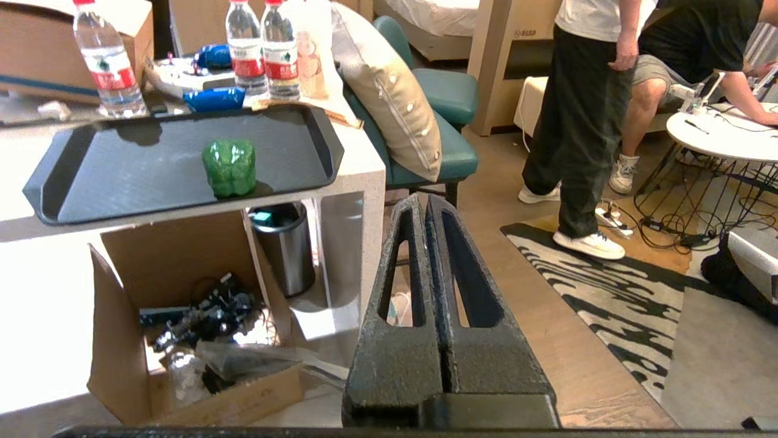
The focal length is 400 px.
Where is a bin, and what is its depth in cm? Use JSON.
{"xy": [286, 243], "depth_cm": 132.5}
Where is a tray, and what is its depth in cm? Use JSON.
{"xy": [121, 182], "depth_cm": 58.1}
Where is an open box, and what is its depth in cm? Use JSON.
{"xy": [182, 340], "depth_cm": 122.7}
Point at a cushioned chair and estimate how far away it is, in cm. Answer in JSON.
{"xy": [457, 156], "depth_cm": 120.7}
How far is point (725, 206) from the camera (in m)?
2.128
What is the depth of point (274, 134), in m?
0.721
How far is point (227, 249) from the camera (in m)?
1.316
